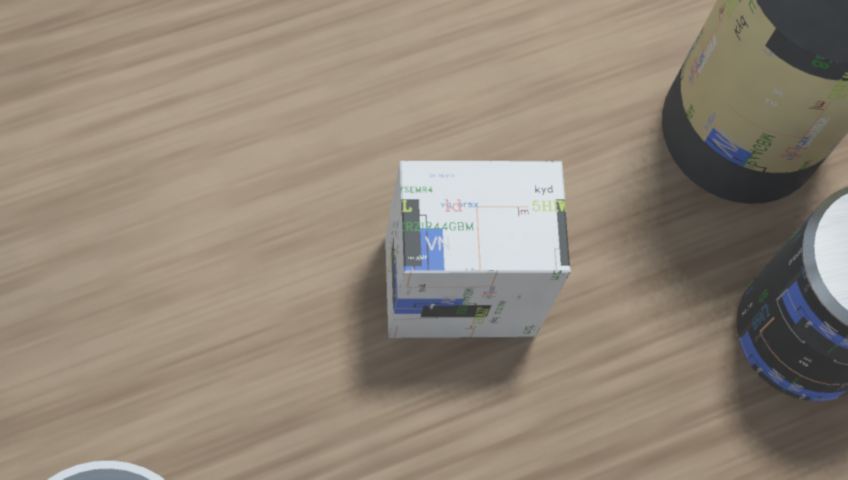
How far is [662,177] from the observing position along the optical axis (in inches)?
30.91

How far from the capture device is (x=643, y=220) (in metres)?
0.78

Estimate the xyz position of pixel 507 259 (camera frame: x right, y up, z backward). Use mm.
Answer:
(36, -9, -658)

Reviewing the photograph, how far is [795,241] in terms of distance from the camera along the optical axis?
2.220 feet

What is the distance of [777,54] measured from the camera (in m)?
0.66

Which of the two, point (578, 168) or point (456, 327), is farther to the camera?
point (578, 168)

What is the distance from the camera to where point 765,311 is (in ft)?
2.33

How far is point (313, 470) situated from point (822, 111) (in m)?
0.29

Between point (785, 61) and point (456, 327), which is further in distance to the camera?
point (456, 327)

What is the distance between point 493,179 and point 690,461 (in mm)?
177

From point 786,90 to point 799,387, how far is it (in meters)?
0.15

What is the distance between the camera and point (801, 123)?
0.69m

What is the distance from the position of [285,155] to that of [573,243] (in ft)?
0.50

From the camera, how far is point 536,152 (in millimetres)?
784

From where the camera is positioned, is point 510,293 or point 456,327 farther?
point 456,327

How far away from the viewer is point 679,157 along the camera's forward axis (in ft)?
2.56

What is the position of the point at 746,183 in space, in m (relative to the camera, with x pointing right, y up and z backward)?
(0.163, 0.029, -0.762)
